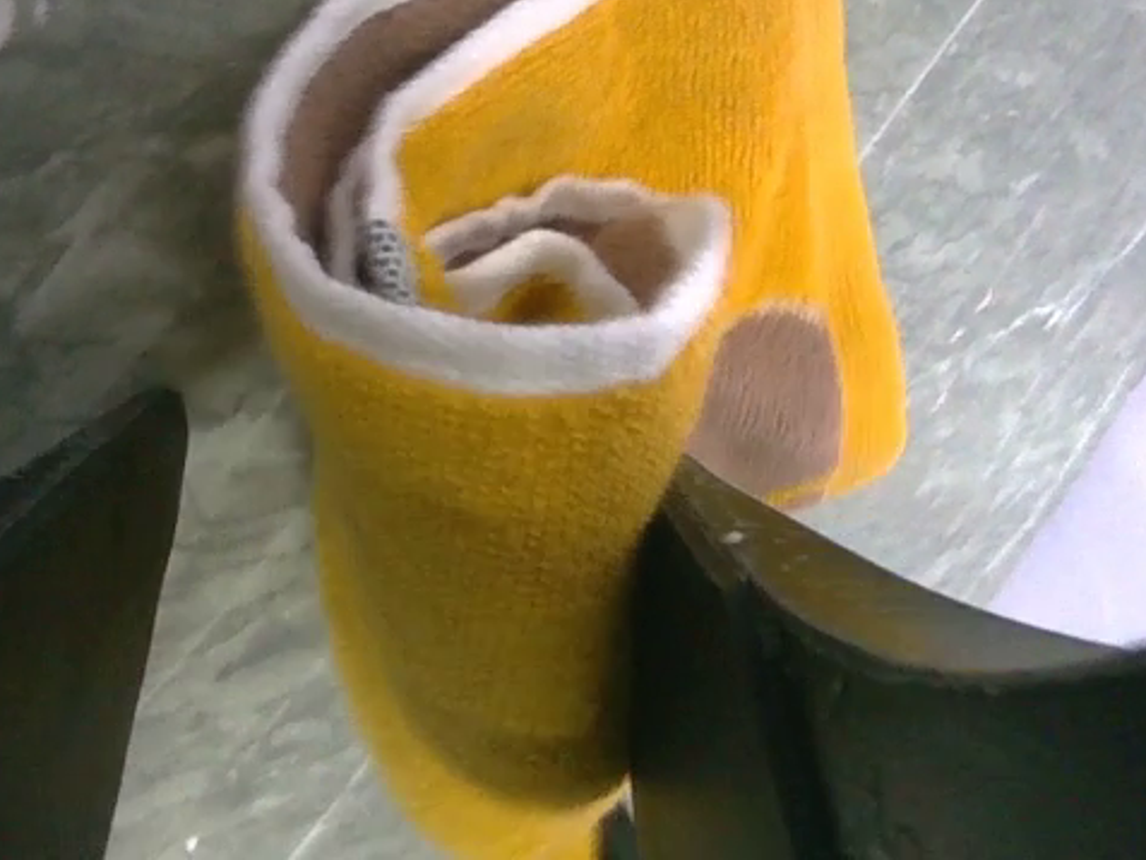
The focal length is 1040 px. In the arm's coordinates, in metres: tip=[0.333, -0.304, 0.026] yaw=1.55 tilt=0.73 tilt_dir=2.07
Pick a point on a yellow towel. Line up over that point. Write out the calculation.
Yellow towel: pixel (563, 260)
Going straight down, the gripper lands at: (304, 345)
Gap right in the image ≈ 0.018 m
Gap up in the image ≈ 0.026 m
Image right, in the arm's axes = (cos(yaw), sin(yaw)) = (cos(1.55), sin(1.55)) = (0.021, 1.000)
Image up, in the arm's axes = (-sin(yaw), cos(yaw)) = (-1.000, 0.021)
Move = gap right · image right + gap up · image up = 0.018 · (0.021, 1.000) + 0.026 · (-1.000, 0.021) = (-0.026, 0.019) m
Goal = tip + move = (0.333, -0.304) + (-0.026, 0.019) = (0.307, -0.285) m
Distance to move = √((-0.026)² + 0.019²) = 0.032 m
Already lined up (within 0.02 m)? 0.032 ≥ 0.02, so no
